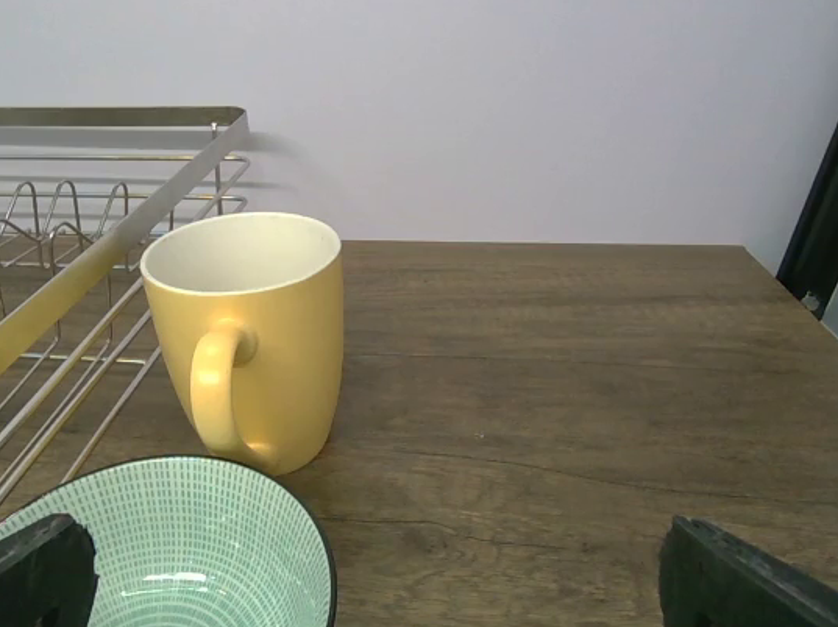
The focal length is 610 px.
To centre the bowl at (214, 610) in the photo, should the bowl at (214, 610) be slid right or left, as seen from the camera?
Right
After turning this image 90 degrees to the right, is the mug in the bottom or top half?
Top
